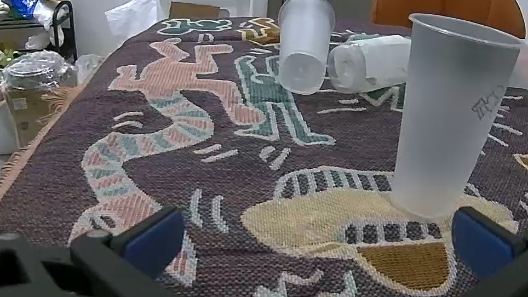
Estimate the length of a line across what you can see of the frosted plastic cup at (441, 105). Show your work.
Actual size ≈ 15.1 cm
Edges: (407, 212), (469, 22)
Size in pixels = √((469 − 407)² + (212 − 22)²) = 200 px
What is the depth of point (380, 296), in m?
0.231
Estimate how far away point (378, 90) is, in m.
0.482
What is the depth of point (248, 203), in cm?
29.4
